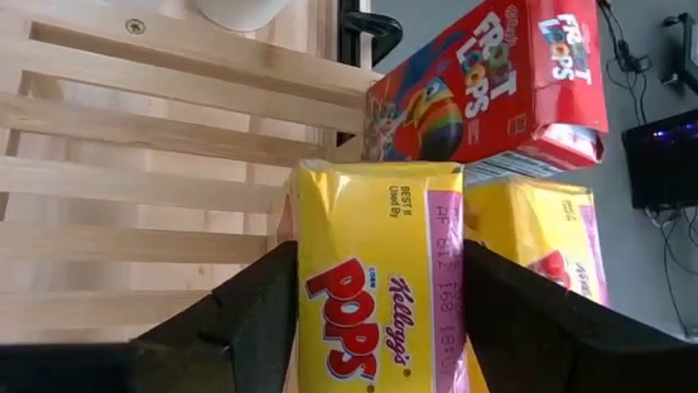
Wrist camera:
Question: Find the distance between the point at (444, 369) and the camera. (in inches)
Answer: About 3.5 in

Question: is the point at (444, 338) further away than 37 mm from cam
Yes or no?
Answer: Yes

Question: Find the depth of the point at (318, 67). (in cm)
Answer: About 24.5 cm

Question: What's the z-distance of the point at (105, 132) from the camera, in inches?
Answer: About 7.2 in

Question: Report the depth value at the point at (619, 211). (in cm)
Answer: About 199.4 cm

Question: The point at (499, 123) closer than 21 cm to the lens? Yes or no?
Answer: Yes

